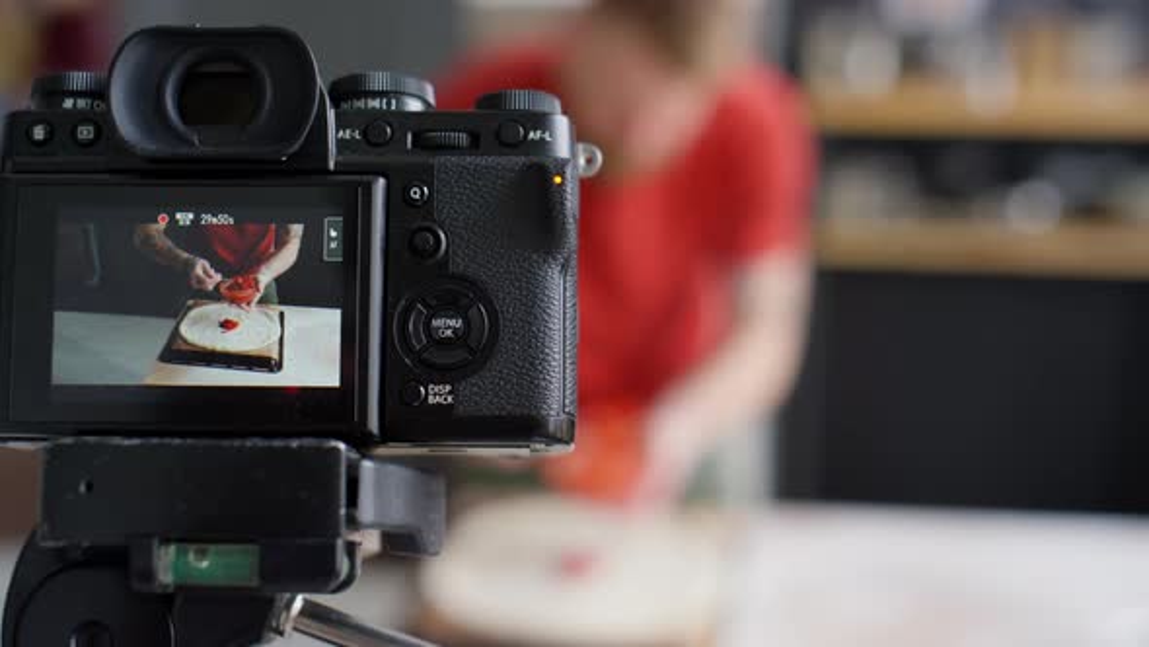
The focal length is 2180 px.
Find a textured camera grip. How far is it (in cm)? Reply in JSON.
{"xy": [517, 277], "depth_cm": 49.5}
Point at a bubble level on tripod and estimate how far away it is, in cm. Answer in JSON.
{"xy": [209, 566], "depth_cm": 46.6}
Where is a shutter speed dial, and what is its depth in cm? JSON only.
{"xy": [382, 92], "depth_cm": 49.3}
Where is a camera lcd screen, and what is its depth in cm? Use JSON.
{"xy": [187, 303], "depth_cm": 48.1}
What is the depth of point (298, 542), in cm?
46.1
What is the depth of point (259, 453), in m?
0.461
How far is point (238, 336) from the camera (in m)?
0.482
